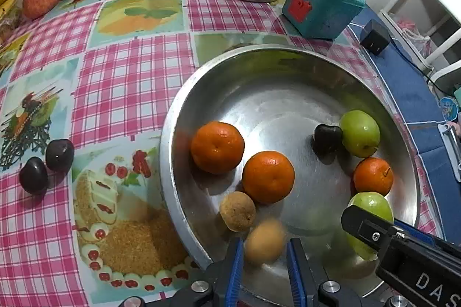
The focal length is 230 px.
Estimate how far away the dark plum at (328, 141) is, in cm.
19.9
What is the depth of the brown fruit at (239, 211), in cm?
14.7
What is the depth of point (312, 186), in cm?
18.6
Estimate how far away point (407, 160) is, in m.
0.196
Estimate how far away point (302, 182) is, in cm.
18.4
